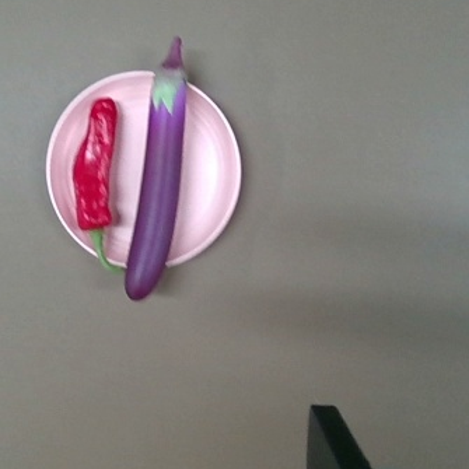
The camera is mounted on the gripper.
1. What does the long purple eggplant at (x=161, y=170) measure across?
Around 3.6 centimetres across.
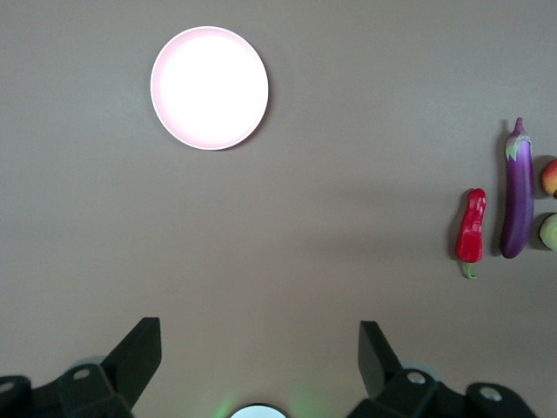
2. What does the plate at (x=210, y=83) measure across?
Around 19.6 centimetres across.
